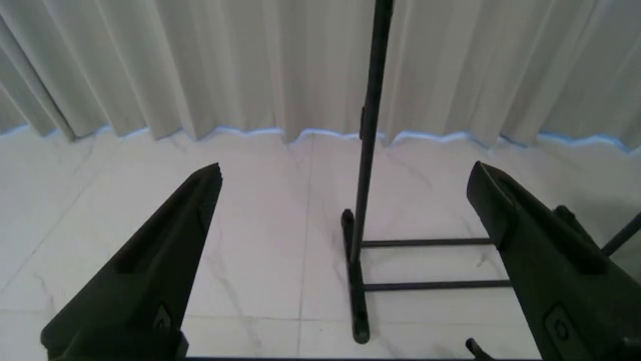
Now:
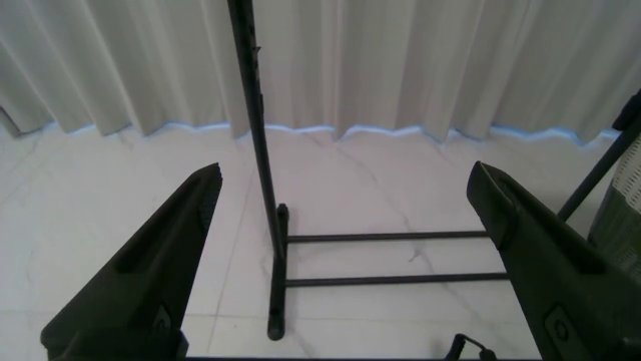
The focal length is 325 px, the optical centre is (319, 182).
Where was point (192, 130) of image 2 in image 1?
[242, 135]
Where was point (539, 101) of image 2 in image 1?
[587, 109]
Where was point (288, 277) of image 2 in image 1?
[365, 281]
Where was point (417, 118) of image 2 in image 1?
[464, 124]
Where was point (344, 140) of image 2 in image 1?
[393, 146]
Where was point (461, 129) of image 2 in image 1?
[507, 136]
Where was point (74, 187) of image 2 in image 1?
[136, 190]
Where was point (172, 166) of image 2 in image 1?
[229, 171]
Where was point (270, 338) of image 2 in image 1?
[357, 341]
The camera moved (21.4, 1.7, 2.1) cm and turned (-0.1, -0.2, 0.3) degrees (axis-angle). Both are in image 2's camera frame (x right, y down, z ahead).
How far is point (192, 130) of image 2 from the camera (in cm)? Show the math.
Same point in image 1: (242, 135)
Lens distortion: small
Corrected for the turn = (242, 135) rotated by (0.1, 0.2, -0.3) degrees = (243, 135)
Disparity in x = 243 − 192 = 51 px
Pixels from centre = 243 − 319 = -76 px
Depth = (focal length × move right − pixels from centre × move ahead) / disparity = (325 × 21.4 − (-76) × 2.1) / 51 = (6955 − (-159.6)) / 51 = 7114.6 / 51 = 139.5 cm
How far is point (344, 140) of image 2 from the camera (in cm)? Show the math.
Same point in image 1: (393, 146)
Lens distortion: small
Corrected for the turn = (393, 146) rotated by (0.1, 0.2, -0.3) degrees = (394, 145)
Disparity in x = 394 − 344 = 50 px
Pixels from centre = 394 − 319 = 75 px
Depth = (focal length × move right − pixels from centre × move ahead) / disparity = (325 × 21.4 − 75 × 2.1) / 50 = (6955 − 157.5) / 50 = 6797.5 / 50 = 135.9 cm
